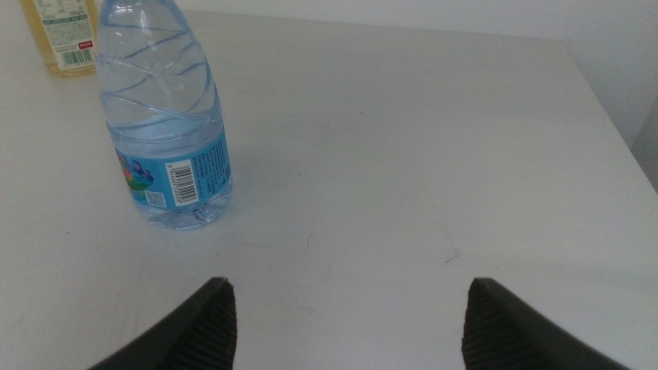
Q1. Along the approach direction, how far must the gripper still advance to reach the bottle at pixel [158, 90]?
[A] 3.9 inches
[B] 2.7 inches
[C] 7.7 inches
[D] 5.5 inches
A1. D

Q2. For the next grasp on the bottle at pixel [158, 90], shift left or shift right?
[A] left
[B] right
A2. A

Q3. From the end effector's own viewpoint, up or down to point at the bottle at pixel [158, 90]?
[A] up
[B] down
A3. A

